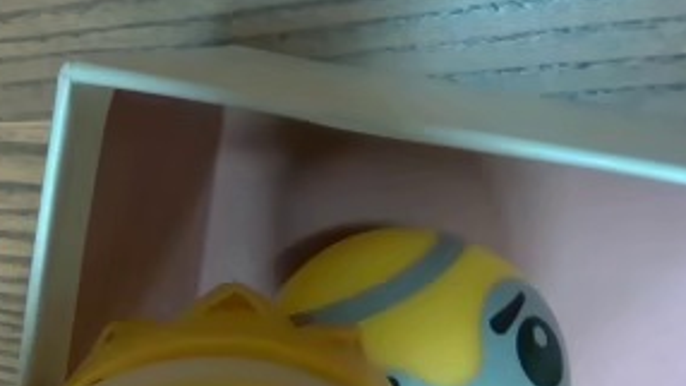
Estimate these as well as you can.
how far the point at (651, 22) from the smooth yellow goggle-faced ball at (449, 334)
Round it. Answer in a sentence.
The 3D distance between the point at (651, 22) and the smooth yellow goggle-faced ball at (449, 334) comes to 8 centimeters.
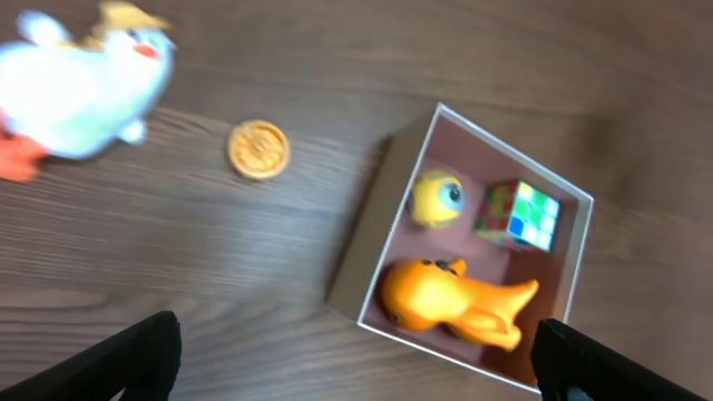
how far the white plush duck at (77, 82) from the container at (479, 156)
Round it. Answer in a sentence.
The 3D distance between the white plush duck at (77, 82) and the container at (479, 156) comes to 33 centimeters.
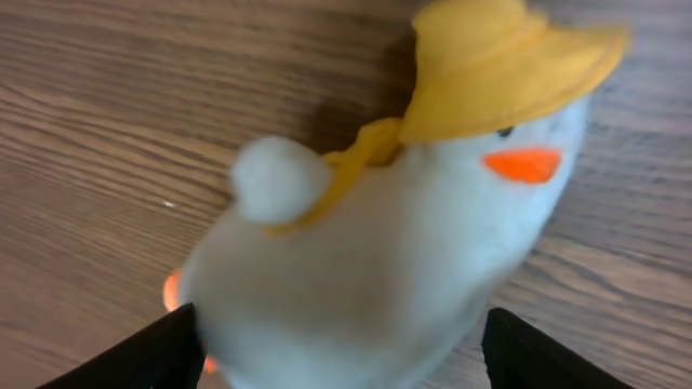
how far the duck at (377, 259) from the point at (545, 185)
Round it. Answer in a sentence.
The 3D distance between the duck at (377, 259) and the point at (545, 185) comes to 4 centimeters.
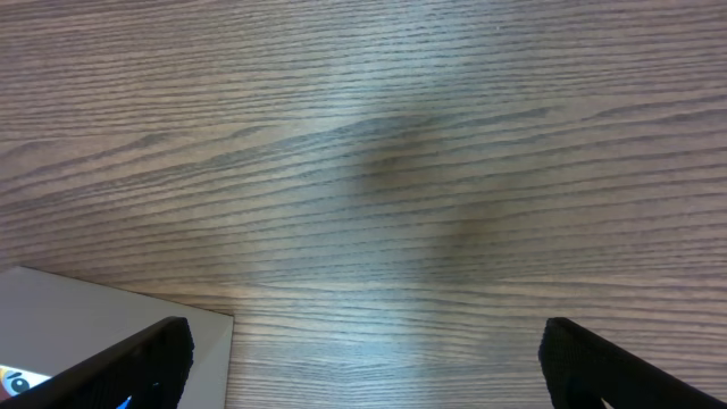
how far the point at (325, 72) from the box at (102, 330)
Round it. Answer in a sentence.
The 3D distance between the point at (325, 72) and the box at (102, 330) comes to 23 centimeters.
